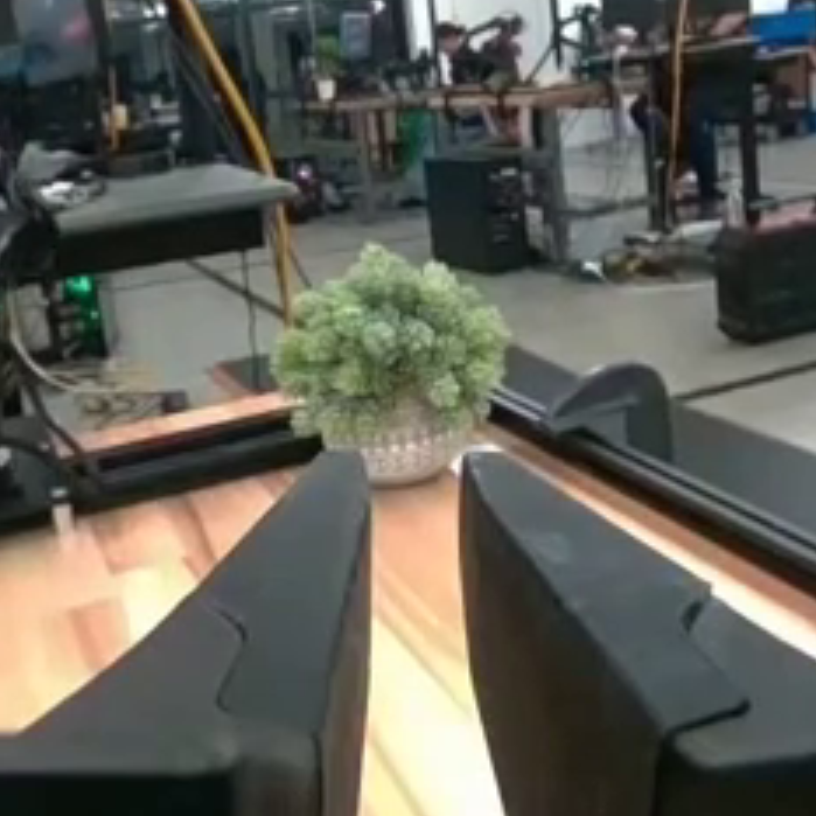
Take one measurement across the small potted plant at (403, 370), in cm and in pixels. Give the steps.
Actual size ≈ 13.7 cm
Edges: (299, 295), (478, 424)
Size in the image = sqrt((478 - 299)^2 + (424 - 295)^2) = 221 px
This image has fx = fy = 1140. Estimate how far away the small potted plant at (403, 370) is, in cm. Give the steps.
Depth = focal length * actual size / size in the image = 1140 * 13.7 / 221 = 70.7 cm
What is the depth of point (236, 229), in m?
1.204
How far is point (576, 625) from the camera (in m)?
0.070
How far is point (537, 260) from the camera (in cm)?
492.5
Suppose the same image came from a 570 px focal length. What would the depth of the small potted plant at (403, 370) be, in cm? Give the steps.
Depth = focal length * actual size / size in the image = 570 * 13.7 / 221 = 35.3 cm
